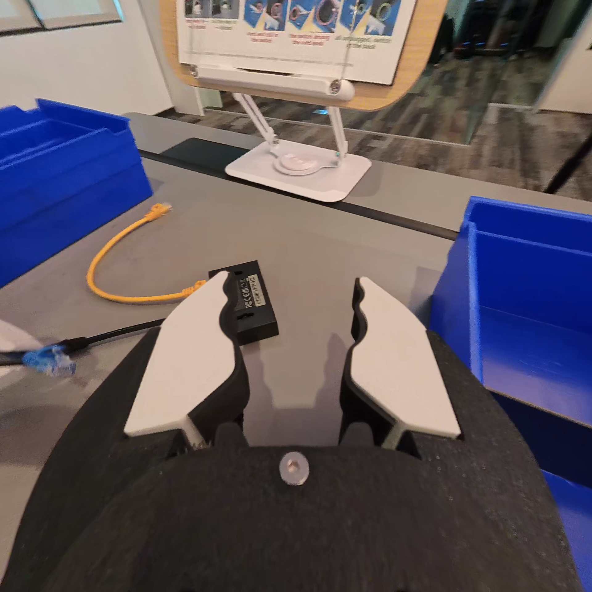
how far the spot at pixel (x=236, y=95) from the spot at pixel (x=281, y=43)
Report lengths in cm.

10.6 centimeters

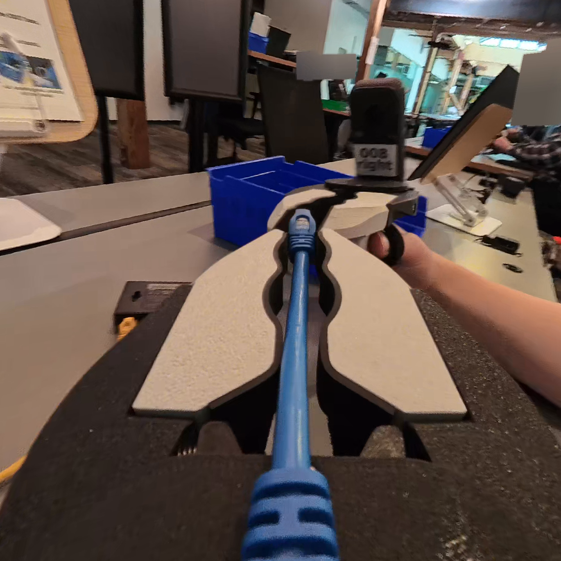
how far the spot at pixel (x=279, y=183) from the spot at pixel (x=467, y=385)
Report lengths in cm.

59.5 centimeters

